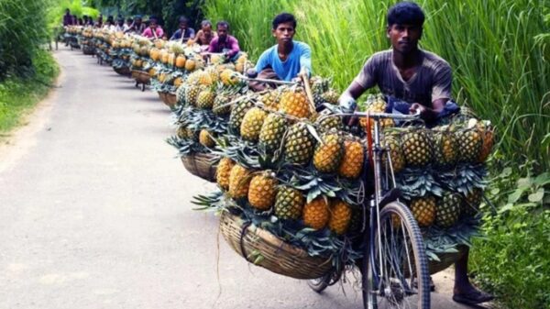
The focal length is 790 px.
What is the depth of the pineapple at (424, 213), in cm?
432.4
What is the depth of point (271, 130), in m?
4.418
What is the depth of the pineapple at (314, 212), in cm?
424.2
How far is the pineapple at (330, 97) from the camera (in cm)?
616.0
